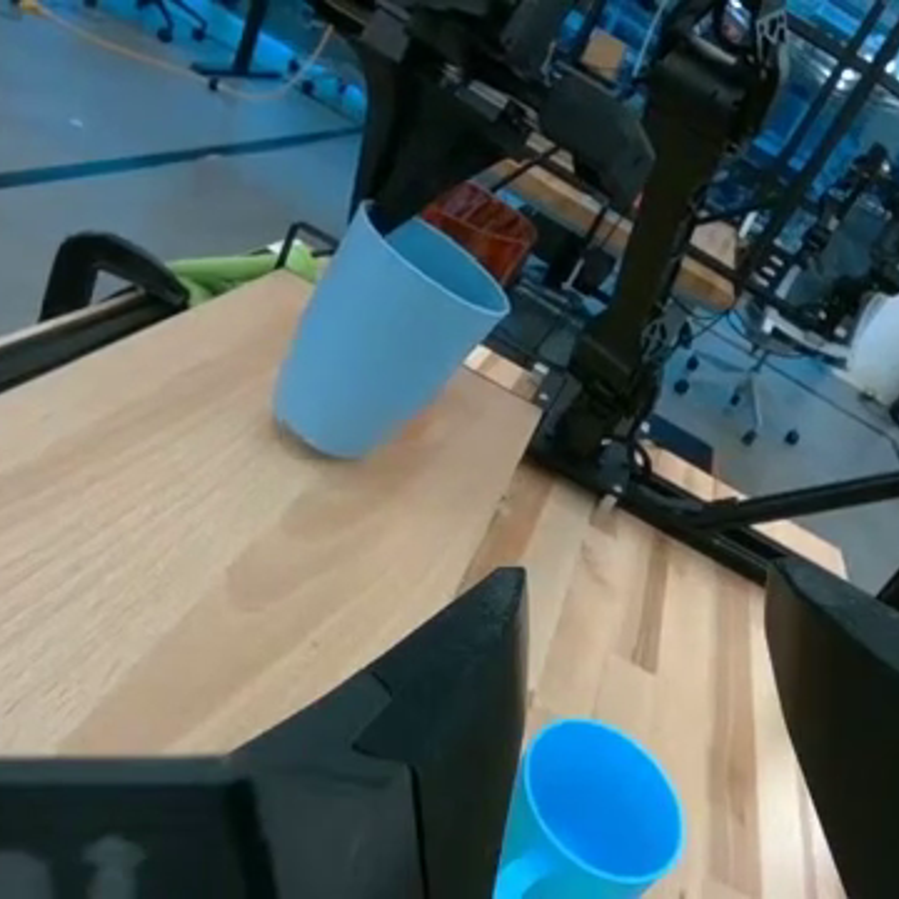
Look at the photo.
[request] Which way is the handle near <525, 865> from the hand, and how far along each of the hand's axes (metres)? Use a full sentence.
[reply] The gripper-frame move from the fingertips to the handle near <525, 865> is 0.03m left, 0.23m down and 0.17m forward.
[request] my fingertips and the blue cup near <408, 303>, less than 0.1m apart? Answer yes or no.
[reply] No
